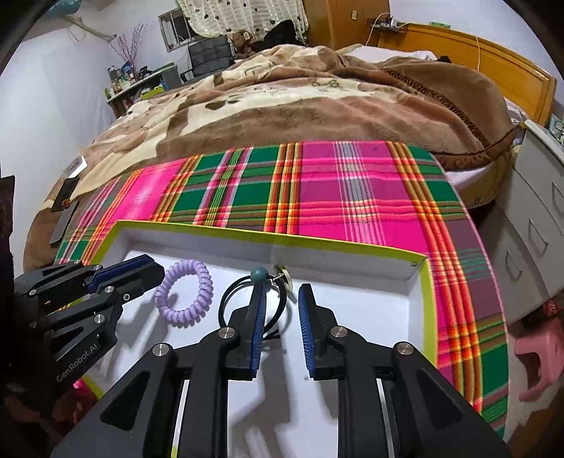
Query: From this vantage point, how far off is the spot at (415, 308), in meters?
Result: 0.115 meters.
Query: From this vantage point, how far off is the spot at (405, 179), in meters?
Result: 0.203 meters.
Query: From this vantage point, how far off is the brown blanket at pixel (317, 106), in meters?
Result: 0.485 meters.
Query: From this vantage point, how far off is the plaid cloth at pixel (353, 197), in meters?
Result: 0.198 meters.
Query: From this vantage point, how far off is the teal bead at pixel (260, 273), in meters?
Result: 0.149 meters.
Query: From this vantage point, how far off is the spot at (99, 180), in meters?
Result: 0.479 meters.
